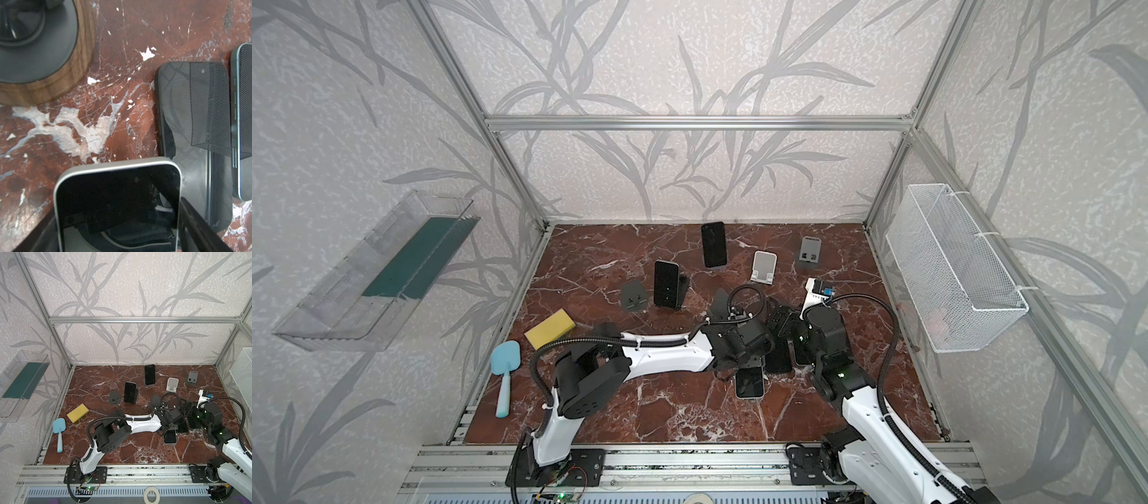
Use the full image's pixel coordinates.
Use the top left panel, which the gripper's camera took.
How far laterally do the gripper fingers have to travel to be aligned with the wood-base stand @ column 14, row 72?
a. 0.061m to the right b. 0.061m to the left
b. 0.061m to the left
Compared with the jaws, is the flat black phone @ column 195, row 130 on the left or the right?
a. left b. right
b. right
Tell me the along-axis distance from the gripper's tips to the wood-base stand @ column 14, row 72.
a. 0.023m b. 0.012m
a. 0.023m
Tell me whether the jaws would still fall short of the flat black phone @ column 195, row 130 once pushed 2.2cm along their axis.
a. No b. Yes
b. Yes
